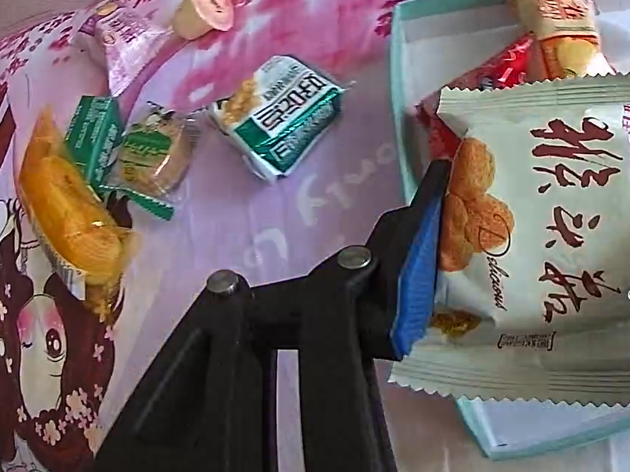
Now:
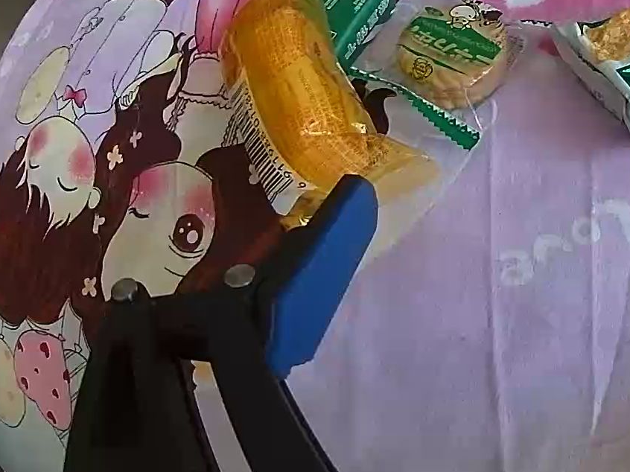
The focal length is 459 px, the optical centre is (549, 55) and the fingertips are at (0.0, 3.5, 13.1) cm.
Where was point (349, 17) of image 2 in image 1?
[90, 149]
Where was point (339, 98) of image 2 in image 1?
[82, 209]
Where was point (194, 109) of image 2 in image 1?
[32, 253]
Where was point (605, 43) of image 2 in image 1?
[233, 110]
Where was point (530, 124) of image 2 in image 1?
[209, 188]
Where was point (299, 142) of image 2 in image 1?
[70, 247]
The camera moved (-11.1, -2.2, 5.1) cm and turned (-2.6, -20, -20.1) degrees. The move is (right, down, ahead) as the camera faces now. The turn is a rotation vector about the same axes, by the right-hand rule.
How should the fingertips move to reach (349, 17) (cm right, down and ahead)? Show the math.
In image 1: (90, 149)
Lens distortion: too large to triangulate
Depth ≈ 19.6 cm
Right of the camera ≈ -9.2 cm
Down from the camera ≈ -1.7 cm
From the fingertips = (right, down, depth) - fingertips = (-9.2, -1.7, 19.6) - (0.0, 3.5, 13.1) = (-9.2, -5.2, 6.5) cm
Between the fingers? no
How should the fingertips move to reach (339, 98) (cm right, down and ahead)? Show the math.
In image 1: (82, 209)
Lens distortion: too large to triangulate
Depth ≈ 14.6 cm
Right of the camera ≈ -7.3 cm
Down from the camera ≈ 1.5 cm
From the fingertips = (right, down, depth) - fingertips = (-7.3, 1.5, 14.6) - (0.0, 3.5, 13.1) = (-7.3, -2.0, 1.5) cm
Between the fingers? no
